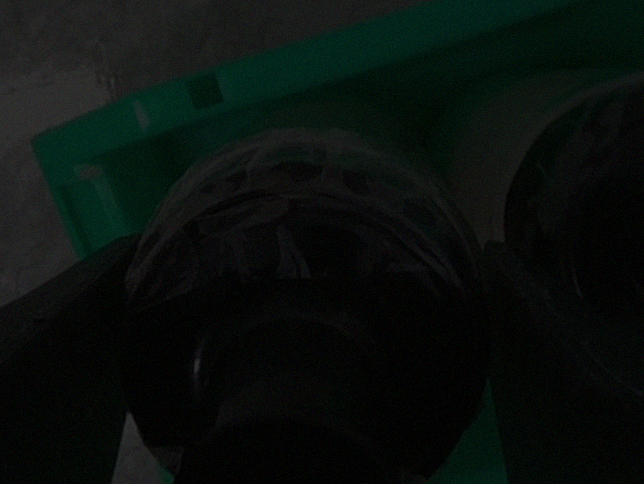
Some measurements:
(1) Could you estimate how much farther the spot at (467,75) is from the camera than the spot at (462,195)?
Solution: 4.5 centimeters.
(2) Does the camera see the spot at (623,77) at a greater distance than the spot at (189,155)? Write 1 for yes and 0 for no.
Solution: 0
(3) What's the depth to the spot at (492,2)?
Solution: Estimated at 16.0 centimeters.
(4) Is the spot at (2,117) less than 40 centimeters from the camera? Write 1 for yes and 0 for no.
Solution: 1
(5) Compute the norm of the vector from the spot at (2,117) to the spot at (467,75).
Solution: My estimate is 14.6 centimeters.
